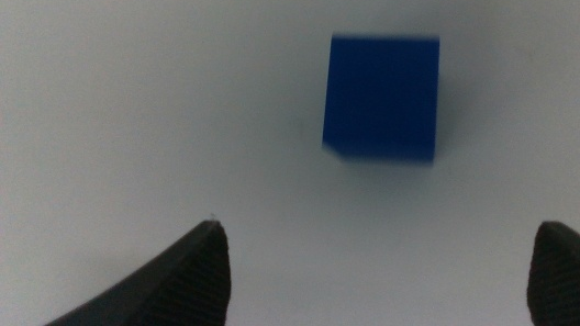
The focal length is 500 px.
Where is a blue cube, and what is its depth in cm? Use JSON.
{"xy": [383, 97], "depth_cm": 21.9}
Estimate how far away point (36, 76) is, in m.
0.303
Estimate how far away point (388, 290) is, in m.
0.252
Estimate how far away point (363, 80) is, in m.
0.221
